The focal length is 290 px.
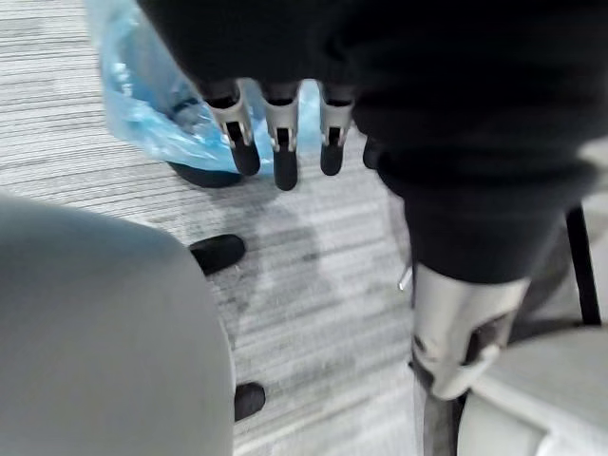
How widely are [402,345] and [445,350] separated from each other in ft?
2.264

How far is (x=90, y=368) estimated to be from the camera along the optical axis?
106 mm

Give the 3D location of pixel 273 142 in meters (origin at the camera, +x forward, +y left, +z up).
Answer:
(0.147, 0.021, 0.047)

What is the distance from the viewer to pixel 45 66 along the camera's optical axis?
0.481 m

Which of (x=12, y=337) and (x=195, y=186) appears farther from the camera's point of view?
(x=195, y=186)

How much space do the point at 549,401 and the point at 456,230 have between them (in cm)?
56.1

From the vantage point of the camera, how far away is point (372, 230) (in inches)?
26.68

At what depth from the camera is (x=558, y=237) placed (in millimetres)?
857

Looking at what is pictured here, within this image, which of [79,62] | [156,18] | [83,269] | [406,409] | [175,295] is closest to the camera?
[156,18]

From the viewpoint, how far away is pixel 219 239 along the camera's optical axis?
54.0cm

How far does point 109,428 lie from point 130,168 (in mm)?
511

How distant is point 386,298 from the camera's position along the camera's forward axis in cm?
68.3

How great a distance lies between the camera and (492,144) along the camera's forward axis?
4.6cm

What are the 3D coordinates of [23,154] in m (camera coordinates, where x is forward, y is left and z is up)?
(0.464, 0.475, 0.131)

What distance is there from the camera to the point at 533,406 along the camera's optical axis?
44.5 cm

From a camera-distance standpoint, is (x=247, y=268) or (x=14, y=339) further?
(x=247, y=268)

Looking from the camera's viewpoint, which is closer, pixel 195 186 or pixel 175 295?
pixel 175 295

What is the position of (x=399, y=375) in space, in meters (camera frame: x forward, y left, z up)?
(0.687, -0.206, -0.337)

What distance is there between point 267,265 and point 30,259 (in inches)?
19.26

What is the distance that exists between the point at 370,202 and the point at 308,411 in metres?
0.481

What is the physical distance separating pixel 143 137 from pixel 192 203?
10.83 inches

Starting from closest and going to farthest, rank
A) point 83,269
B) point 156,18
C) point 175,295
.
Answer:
point 156,18 < point 83,269 < point 175,295

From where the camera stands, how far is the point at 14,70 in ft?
1.528
